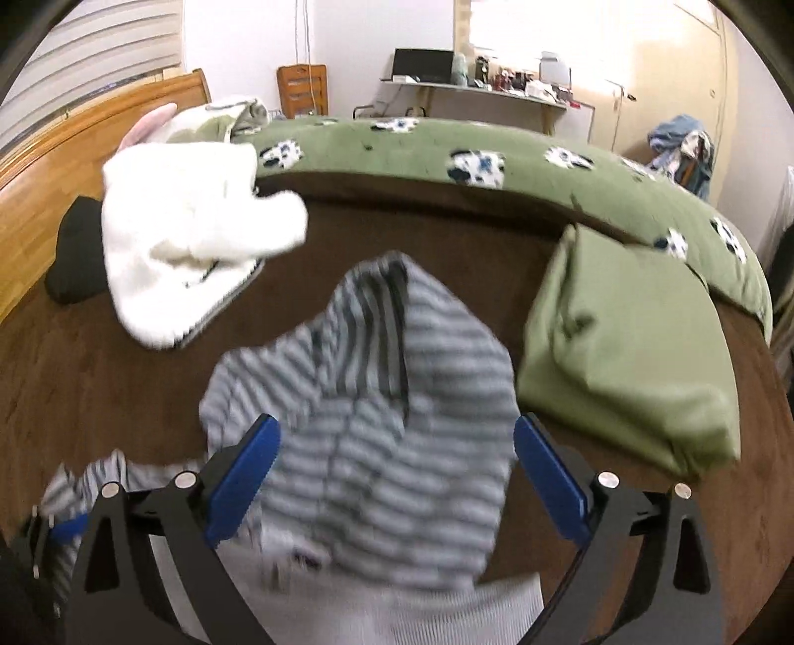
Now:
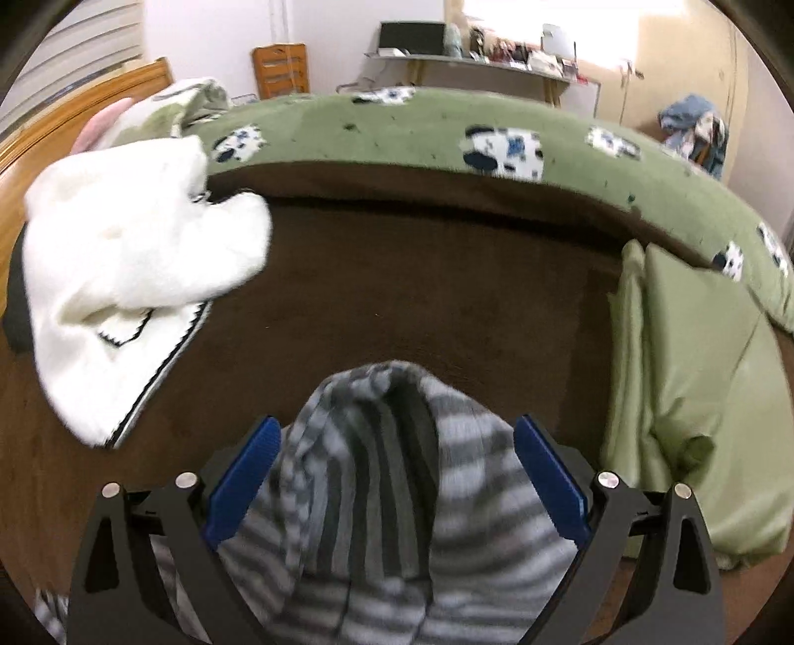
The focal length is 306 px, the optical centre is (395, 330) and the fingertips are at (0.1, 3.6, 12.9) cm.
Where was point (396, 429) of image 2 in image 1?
[391, 299]
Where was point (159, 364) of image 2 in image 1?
[226, 295]
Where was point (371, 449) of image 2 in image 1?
[375, 314]
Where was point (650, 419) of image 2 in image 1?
[561, 320]
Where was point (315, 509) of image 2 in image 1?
[339, 350]
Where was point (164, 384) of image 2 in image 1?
[230, 306]
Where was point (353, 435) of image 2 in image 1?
[365, 305]
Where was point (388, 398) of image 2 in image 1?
[387, 279]
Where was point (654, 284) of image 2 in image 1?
[576, 249]
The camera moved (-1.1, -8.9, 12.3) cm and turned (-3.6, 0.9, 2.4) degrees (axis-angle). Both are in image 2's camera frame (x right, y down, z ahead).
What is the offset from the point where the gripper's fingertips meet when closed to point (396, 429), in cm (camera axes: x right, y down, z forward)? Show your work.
Match in image 1: (391, 299)
Lens distortion: small
Without the rotation = (391, 299) rotated by (3.6, -0.9, -2.4) degrees = (384, 280)
Parallax in y = 280 - 429 = -149 px
Pixels from centre = 280 - 330 = -50 px
Depth = (focal length * move down - pixels from centre * move ahead) / parallax = (306 * (-8.9) - (-50) * 12.3) / (-149) = (-2723.4 - (-615)) / (-149) = -2108.4 / (-149) = 14.2 cm
Right of the camera = (x - centre x) * depth / focal length = (396 - 395) * 14.2 / 306 = 0.0 cm
Down from the camera = (y - centre y) * depth / focal length = (429 - 330) * 14.2 / 306 = 4.6 cm
From the fingertips = (right, down, depth) - fingertips = (0.0, 4.6, 14.2) - (0.1, 3.6, 12.9) = (-0.1, 1.0, 1.3) cm
Would the fingertips close on that exact spot? maybe
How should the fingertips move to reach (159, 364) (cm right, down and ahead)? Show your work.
Match in image 1: (226, 295)
Lens distortion: too large to triangulate
Depth ~ 21.5 cm
Right of the camera ~ -21.4 cm
Down from the camera ~ 3.1 cm
From the fingertips = (right, down, depth) - fingertips = (-21.4, 3.1, 21.5) - (0.1, 3.6, 12.9) = (-21.5, -0.5, 8.6) cm
Would the fingertips close on that exact spot? no
